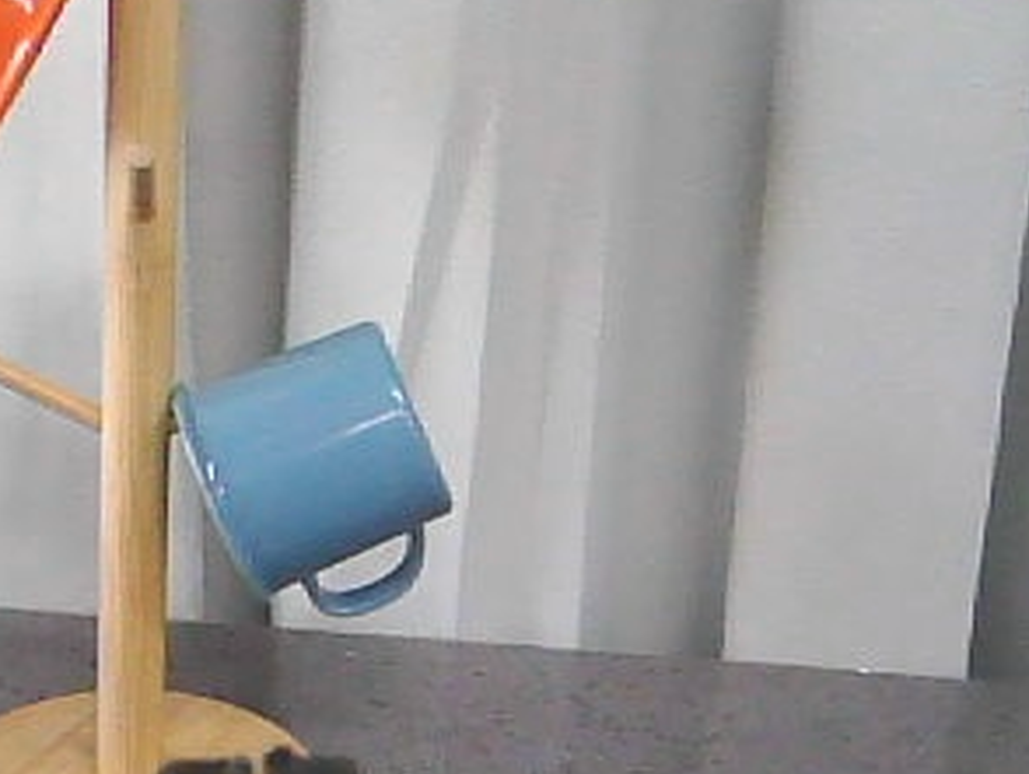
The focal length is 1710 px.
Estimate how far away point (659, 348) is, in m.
0.656
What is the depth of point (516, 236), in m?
0.632
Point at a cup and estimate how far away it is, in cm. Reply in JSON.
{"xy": [306, 446], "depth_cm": 49.7}
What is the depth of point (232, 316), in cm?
68.2
